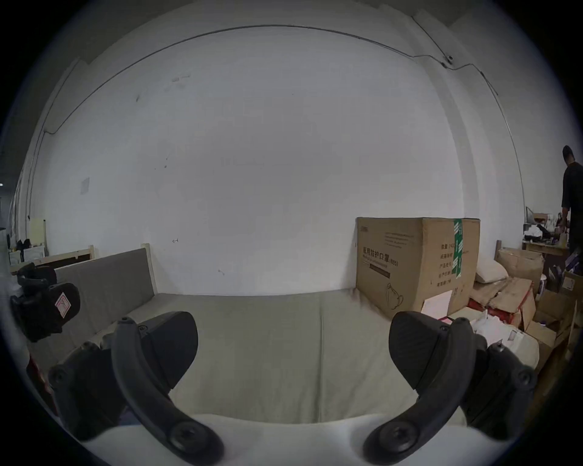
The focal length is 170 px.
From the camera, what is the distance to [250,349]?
21.80 inches

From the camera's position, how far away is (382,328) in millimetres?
631

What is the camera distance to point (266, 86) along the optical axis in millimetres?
996

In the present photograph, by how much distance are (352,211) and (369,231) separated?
0.21 m

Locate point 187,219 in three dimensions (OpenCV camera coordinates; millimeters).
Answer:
(-696, -91, 1023)

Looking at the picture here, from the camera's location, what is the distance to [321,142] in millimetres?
1066

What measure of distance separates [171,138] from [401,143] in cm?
181.9

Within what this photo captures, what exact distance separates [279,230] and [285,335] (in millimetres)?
631

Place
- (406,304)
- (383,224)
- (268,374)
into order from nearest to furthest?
(268,374), (406,304), (383,224)

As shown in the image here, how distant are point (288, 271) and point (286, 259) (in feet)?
0.27

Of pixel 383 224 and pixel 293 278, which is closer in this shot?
pixel 383 224

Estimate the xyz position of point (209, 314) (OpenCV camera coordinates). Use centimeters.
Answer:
(-44.4, 44.4, 80.5)

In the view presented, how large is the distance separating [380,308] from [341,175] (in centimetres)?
87.1

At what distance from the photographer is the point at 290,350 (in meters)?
0.55

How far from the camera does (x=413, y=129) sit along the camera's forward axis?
1115mm

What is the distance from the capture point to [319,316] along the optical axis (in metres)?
0.80

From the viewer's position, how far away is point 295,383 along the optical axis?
392 millimetres

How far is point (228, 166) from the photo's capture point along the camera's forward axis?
3.368 feet

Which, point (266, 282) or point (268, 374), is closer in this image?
point (268, 374)

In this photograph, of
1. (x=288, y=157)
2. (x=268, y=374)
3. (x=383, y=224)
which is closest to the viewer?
(x=268, y=374)

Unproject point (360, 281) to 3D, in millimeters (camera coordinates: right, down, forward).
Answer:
(469, 328, 1086)

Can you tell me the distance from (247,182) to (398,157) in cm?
117.7

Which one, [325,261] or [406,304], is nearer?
[406,304]
